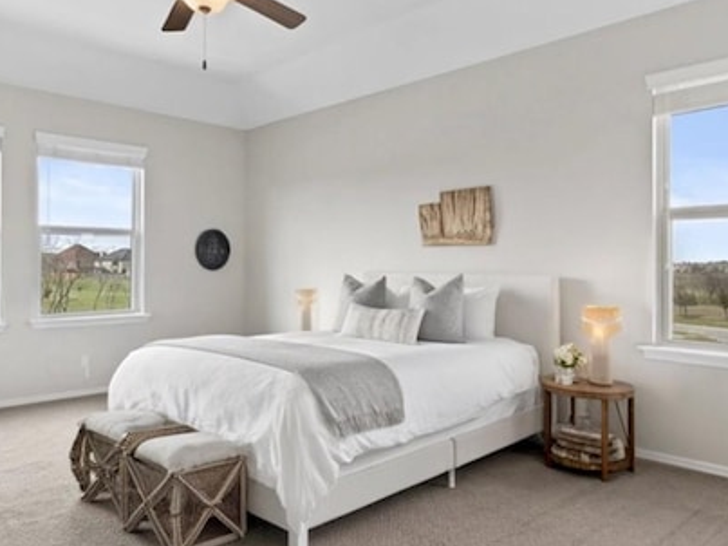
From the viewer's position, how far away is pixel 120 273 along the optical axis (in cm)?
583

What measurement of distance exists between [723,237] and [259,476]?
10.2 ft

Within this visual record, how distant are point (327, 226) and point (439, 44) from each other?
2.08 m

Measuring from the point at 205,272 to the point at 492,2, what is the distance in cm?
398

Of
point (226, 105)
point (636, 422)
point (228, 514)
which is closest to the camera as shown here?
point (228, 514)

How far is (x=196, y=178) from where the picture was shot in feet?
20.9

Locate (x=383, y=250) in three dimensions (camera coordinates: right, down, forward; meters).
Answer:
(0.18, -0.21, 5.43)

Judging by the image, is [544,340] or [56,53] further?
[56,53]

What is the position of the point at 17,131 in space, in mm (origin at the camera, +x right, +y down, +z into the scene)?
(-3070, -1252, 5024)

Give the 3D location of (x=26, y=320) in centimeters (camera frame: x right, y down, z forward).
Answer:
(-305, 43, 510)

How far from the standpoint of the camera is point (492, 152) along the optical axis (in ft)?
15.2

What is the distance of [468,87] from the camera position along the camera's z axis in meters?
4.76

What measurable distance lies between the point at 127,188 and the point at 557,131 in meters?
4.13

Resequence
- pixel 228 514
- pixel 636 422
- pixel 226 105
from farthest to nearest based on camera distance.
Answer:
pixel 226 105
pixel 636 422
pixel 228 514

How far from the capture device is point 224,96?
6.45 meters

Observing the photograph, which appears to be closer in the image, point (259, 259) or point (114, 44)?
point (114, 44)

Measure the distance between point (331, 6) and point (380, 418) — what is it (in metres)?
3.24

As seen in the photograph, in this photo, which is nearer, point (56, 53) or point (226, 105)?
point (56, 53)

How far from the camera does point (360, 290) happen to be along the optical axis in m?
4.60

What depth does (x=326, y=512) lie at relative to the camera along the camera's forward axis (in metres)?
2.61

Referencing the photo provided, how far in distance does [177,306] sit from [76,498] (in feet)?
10.7

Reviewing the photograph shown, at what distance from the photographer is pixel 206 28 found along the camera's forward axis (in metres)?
4.87

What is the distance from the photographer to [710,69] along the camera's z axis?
3575 mm
